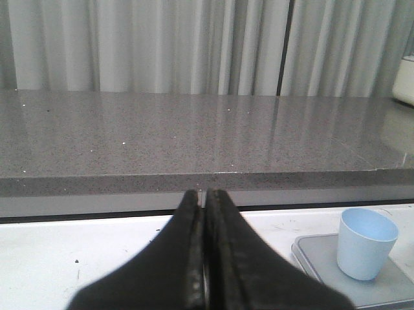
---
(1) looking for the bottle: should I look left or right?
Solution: right
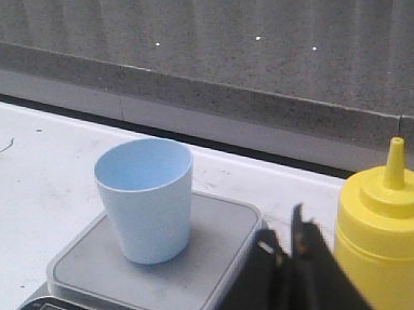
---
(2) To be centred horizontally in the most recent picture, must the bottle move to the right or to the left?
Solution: left
